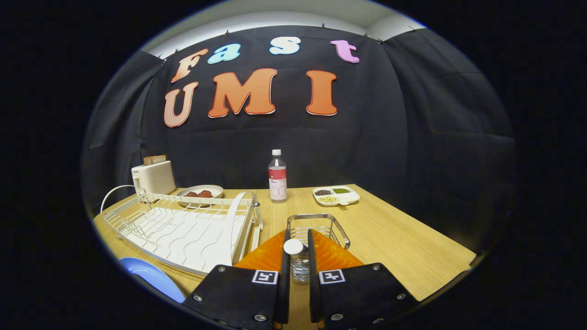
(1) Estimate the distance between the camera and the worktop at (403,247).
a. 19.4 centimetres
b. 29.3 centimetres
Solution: a.
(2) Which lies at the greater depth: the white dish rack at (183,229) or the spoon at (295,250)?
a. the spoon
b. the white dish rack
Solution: b.
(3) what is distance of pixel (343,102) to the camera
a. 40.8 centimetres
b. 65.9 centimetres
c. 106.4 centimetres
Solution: b.
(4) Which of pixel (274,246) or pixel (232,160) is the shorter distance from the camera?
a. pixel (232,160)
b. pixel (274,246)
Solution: b.
